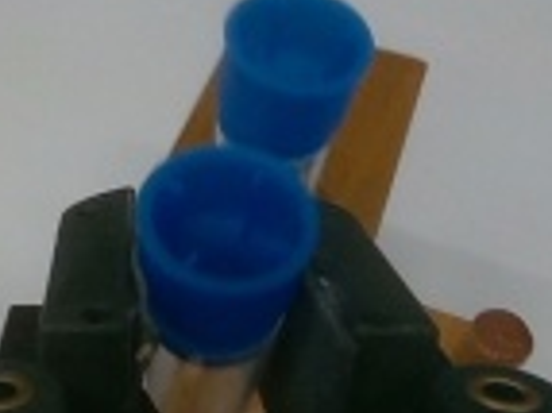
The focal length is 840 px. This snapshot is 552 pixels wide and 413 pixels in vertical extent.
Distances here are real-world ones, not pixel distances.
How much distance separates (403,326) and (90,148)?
7.29 inches

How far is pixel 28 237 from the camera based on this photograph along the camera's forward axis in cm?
22.4

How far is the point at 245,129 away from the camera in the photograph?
0.264ft

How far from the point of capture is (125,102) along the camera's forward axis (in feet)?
0.861

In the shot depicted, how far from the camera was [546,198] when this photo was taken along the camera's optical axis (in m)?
0.256

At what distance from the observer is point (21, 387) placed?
0.068 m

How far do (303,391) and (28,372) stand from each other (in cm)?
2.9

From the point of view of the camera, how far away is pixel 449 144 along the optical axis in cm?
26.7

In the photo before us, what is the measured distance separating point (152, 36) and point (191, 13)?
1.9 centimetres

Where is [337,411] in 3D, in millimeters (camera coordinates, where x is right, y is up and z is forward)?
(5, -19, 79)

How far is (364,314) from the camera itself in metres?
0.079

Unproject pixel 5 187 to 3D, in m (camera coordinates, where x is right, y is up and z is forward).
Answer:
(-0.078, 0.006, 0.234)

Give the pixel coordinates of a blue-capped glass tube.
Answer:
(225, 256)

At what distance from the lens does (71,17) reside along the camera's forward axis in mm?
287

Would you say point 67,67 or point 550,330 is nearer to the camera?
point 550,330

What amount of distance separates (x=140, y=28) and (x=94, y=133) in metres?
0.053

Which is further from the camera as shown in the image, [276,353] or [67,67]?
[67,67]
